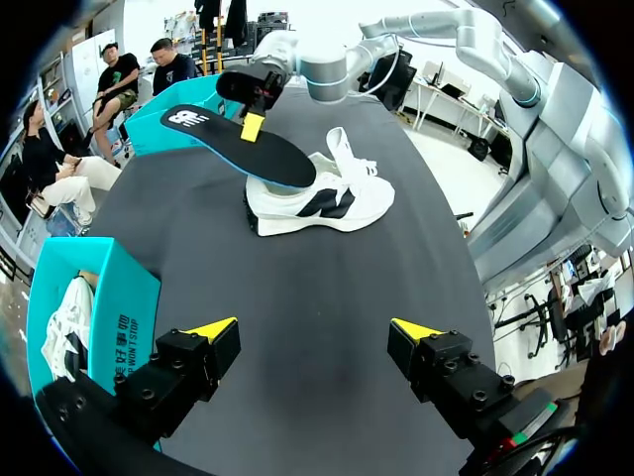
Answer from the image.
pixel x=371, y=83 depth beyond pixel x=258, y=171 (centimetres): 147.2
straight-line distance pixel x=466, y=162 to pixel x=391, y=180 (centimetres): 296.1
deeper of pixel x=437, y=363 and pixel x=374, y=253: pixel x=374, y=253
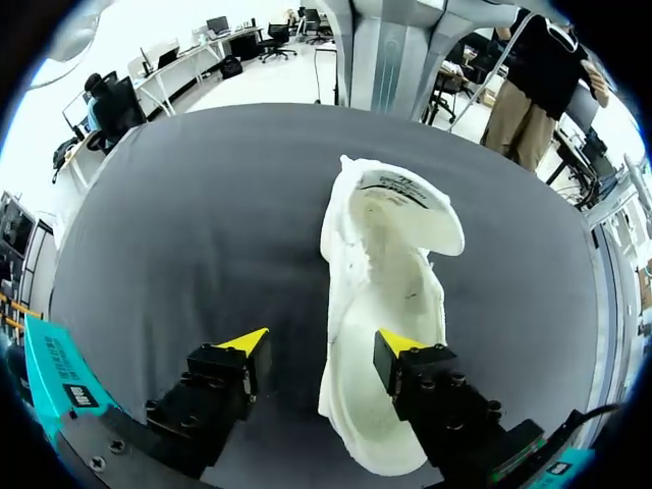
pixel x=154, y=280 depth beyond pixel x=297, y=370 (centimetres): 3.8
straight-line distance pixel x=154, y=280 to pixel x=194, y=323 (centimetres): 9.5
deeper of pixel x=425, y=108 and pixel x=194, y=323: pixel x=425, y=108
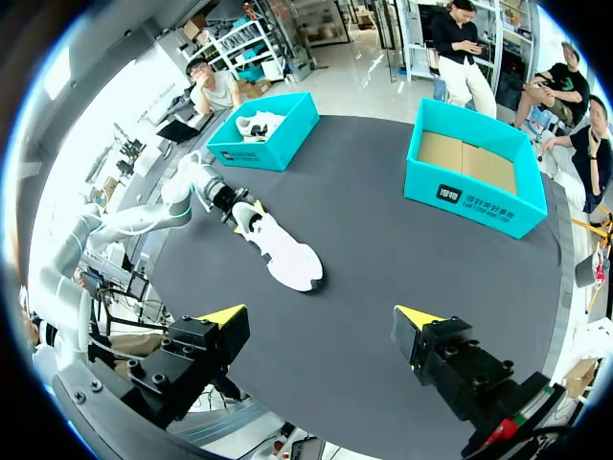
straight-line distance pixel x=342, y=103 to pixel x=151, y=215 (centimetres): 233.2
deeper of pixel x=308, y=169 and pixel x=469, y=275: pixel x=308, y=169
